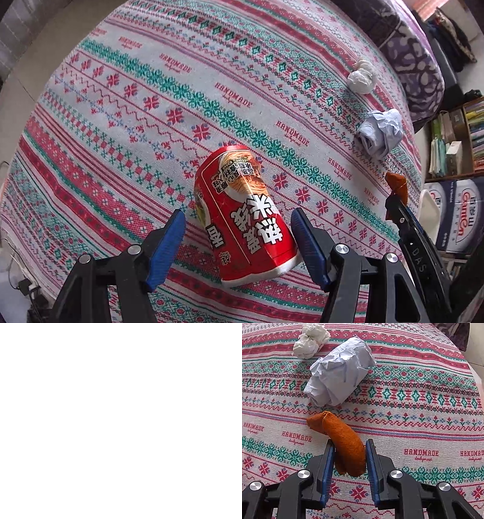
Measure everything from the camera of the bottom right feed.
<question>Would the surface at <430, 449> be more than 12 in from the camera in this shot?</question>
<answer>no</answer>
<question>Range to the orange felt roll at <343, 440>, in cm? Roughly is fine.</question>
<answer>roughly 10 cm</answer>
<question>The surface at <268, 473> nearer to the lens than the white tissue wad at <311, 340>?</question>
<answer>yes</answer>
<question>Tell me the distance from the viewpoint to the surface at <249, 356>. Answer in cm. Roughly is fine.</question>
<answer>roughly 22 cm</answer>
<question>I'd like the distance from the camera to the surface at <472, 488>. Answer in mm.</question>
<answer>roughly 141 mm</answer>
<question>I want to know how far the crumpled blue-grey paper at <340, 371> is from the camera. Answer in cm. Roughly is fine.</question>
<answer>roughly 15 cm</answer>
